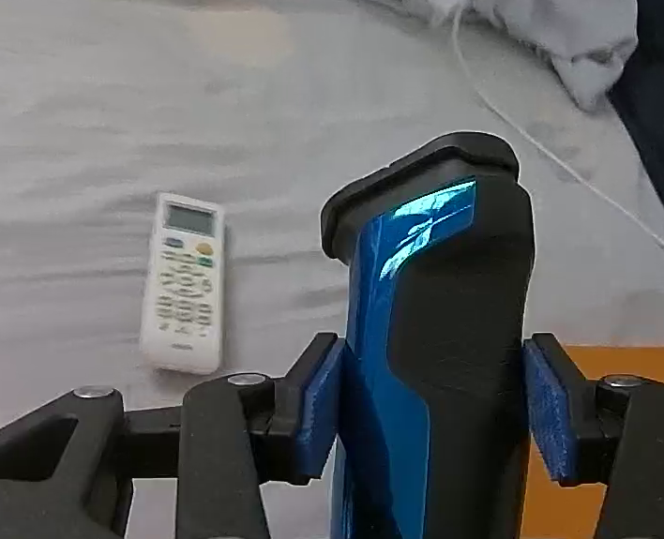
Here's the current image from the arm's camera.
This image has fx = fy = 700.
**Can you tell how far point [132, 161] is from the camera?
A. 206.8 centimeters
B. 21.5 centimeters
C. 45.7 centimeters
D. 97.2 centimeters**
C.

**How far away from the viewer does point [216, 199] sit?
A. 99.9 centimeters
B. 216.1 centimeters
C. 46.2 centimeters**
C.

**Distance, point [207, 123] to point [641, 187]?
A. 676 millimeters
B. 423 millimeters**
B.

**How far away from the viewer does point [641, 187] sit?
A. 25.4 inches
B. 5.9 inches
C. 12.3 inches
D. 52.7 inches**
A.

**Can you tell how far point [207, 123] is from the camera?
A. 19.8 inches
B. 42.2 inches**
A.

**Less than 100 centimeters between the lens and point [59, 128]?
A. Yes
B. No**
A.

